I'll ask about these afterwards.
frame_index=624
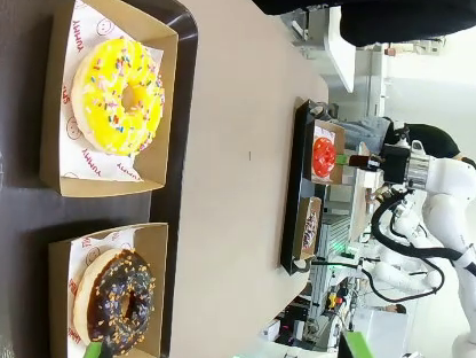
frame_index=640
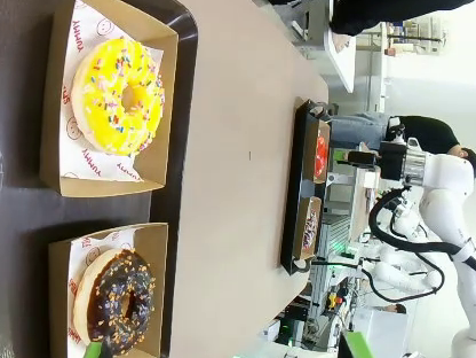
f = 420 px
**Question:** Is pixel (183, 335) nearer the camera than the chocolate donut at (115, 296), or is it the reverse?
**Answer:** Going with the chocolate donut at (115, 296).

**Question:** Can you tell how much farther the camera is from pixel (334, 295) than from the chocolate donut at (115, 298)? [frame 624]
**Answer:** My estimate is 2.263 metres.

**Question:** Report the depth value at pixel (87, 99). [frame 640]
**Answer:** The camera is 0.278 metres from pixel (87, 99).

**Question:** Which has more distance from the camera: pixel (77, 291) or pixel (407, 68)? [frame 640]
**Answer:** Pixel (407, 68), by depth.

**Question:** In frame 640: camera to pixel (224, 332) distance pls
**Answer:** It's roughly 0.636 metres from the lens.

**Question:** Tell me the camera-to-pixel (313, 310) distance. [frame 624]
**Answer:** Somewhere near 2.450 metres.

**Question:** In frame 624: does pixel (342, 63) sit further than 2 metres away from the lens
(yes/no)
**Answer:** no

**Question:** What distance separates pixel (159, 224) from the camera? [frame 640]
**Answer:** The depth is 0.380 metres.

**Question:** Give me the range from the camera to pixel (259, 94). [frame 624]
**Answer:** I'd say 0.668 metres.

